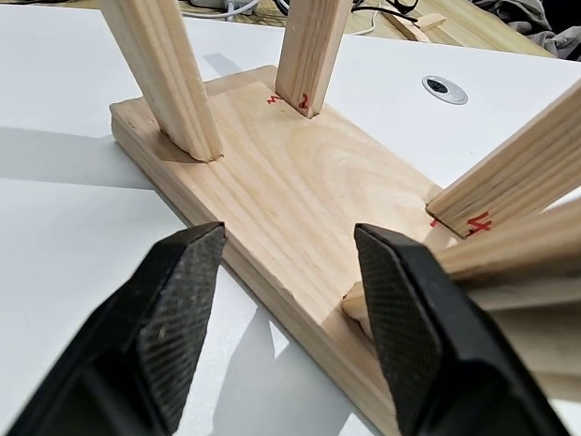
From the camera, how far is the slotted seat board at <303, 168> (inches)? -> 6.9in.
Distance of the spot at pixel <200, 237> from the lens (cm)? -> 8.2cm.
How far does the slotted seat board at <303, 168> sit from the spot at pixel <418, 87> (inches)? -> 9.9in.
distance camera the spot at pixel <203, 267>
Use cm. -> 8.4cm.
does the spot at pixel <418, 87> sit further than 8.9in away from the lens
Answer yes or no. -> Yes.
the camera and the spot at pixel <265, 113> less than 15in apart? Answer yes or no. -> Yes.
